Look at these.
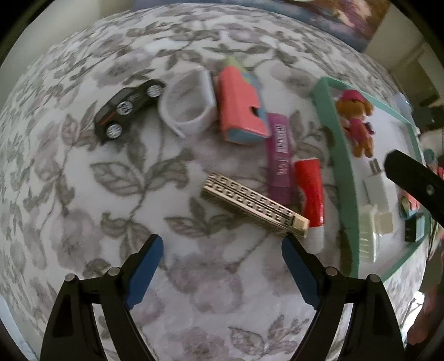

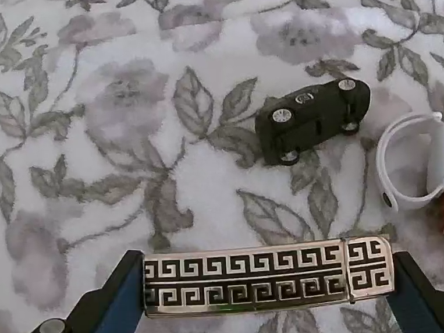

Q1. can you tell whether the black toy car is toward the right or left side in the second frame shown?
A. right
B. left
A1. A.

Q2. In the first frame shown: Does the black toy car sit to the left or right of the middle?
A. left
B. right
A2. A.

